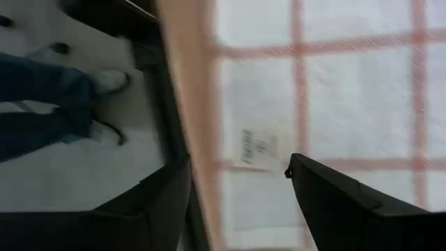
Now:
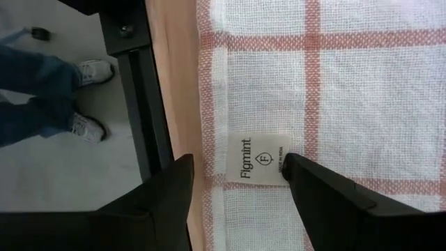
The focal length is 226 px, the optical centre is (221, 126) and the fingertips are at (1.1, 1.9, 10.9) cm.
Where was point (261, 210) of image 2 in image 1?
[262, 189]
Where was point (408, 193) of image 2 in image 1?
[385, 169]
